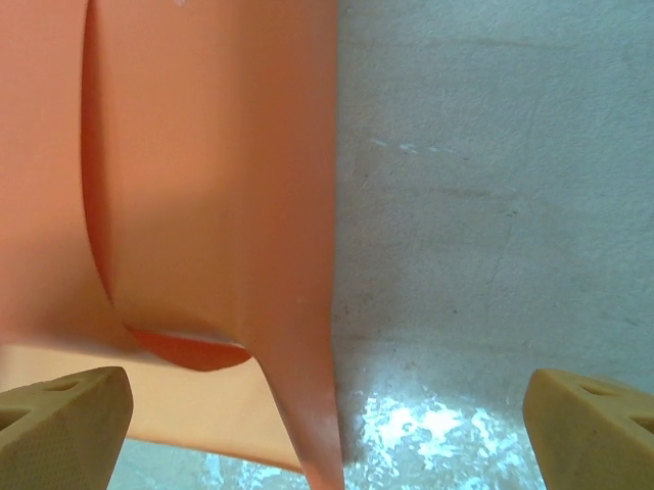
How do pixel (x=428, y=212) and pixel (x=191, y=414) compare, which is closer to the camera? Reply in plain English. Of pixel (x=428, y=212) and pixel (x=191, y=414), the camera is closer to pixel (x=428, y=212).
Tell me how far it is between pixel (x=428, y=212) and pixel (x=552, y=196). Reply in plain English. Measured point to point, pixel (x=428, y=212) and pixel (x=552, y=196) are 3.5 cm apart.
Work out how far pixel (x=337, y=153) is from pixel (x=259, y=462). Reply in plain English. A string stretched from pixel (x=337, y=153) to pixel (x=259, y=462) would measure 11.3 cm.
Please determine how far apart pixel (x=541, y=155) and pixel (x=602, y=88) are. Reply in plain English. Pixel (x=541, y=155) and pixel (x=602, y=88) sit about 2.3 cm from each other.
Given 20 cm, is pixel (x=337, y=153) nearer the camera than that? Yep
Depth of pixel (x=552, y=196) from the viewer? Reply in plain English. Looking through the camera, pixel (x=552, y=196) is about 11.4 cm away.
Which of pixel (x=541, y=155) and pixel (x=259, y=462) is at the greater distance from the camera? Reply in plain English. Between pixel (x=259, y=462) and pixel (x=541, y=155), the one that lies farther from the camera is pixel (x=259, y=462).
